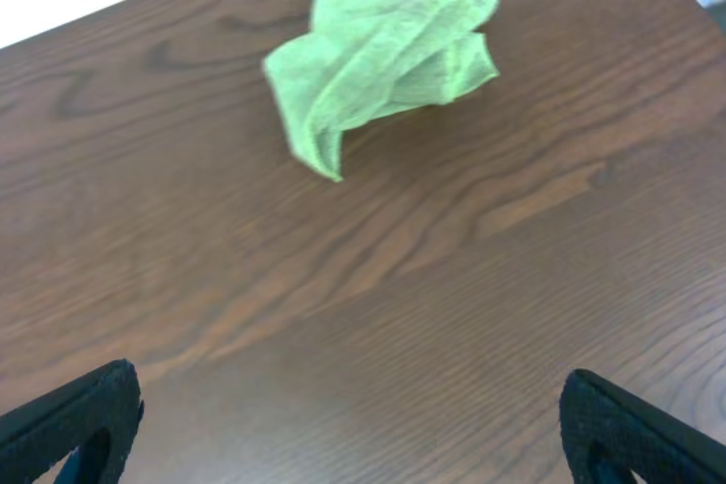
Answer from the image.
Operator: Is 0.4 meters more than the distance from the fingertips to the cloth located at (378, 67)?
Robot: Yes
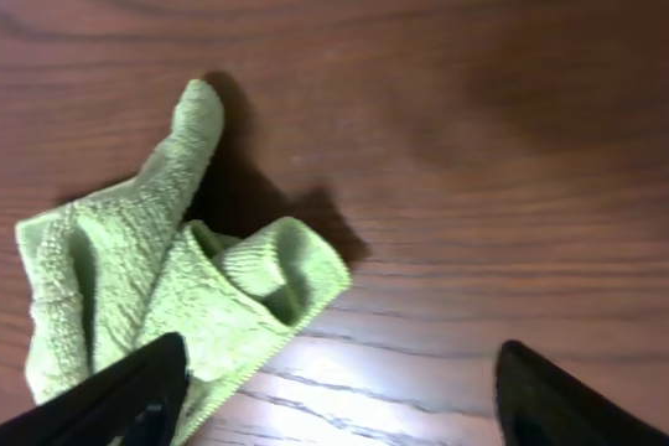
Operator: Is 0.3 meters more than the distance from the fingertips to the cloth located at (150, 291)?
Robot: Yes
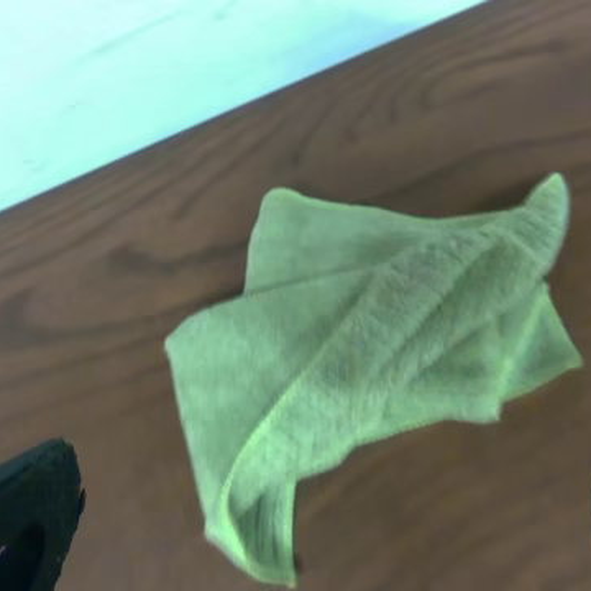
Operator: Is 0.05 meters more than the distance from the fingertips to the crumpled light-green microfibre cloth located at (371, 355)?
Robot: No
